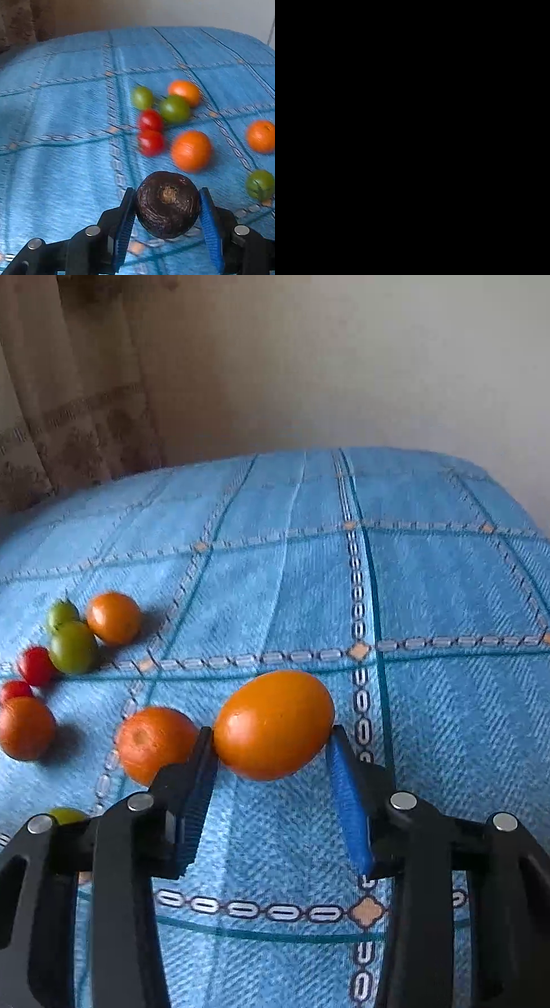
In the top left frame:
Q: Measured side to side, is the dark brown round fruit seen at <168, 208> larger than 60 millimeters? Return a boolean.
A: false
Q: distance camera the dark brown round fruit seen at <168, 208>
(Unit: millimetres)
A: 100
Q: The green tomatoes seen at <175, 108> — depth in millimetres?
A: 215
